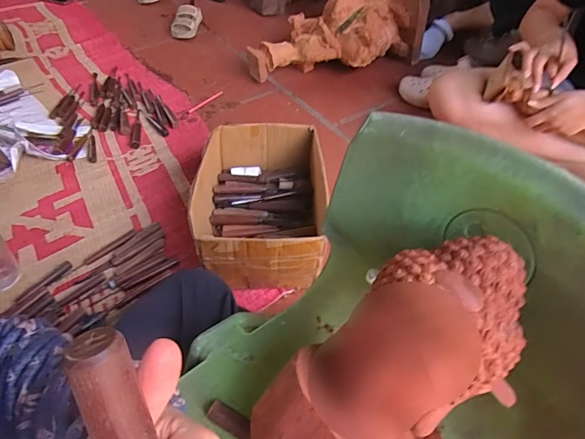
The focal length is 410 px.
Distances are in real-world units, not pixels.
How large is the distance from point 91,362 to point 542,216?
29.9cm

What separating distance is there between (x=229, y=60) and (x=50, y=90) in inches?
21.99

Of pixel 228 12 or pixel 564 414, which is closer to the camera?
pixel 564 414

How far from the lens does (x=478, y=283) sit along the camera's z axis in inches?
11.34

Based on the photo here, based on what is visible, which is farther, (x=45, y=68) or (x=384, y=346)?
(x=45, y=68)

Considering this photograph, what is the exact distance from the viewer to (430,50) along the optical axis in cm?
138.3

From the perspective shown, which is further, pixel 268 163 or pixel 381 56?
pixel 381 56

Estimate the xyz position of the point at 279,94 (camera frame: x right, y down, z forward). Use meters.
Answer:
(-0.041, -0.380, 1.230)

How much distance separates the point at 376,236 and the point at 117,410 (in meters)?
0.317

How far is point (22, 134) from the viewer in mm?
1020

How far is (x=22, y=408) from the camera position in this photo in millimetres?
287

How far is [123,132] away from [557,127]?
1.014 m

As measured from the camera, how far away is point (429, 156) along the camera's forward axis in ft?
1.139

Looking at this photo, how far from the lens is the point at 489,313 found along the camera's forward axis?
277mm

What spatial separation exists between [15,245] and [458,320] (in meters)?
0.863

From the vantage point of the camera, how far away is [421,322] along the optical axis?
280mm

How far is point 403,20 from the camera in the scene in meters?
1.238

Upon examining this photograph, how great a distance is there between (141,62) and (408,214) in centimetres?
119.8

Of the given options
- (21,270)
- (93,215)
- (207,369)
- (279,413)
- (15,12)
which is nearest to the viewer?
(279,413)

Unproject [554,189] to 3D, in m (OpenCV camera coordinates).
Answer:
(0.179, -0.021, 0.294)

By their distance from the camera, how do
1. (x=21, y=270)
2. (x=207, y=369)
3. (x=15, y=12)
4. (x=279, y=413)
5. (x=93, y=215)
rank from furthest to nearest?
(x=15, y=12)
(x=93, y=215)
(x=21, y=270)
(x=207, y=369)
(x=279, y=413)

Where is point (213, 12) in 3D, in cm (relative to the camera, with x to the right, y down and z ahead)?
(-31.7, -82.8, 159.0)

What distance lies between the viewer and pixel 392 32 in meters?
1.242
